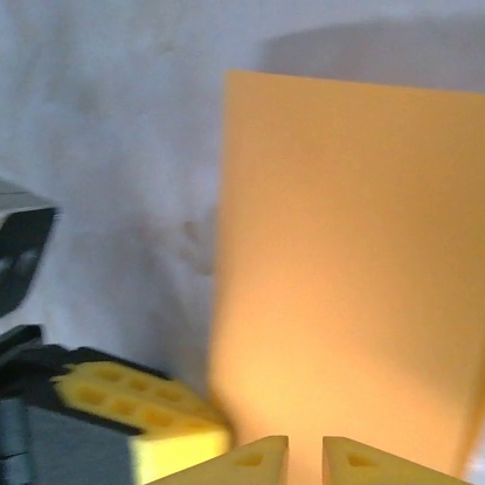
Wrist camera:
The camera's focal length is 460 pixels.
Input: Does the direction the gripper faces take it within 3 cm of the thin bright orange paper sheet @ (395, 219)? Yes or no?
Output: No.
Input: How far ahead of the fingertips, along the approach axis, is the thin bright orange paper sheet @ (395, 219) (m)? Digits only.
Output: 0.037
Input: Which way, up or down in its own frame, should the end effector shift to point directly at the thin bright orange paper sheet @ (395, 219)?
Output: up
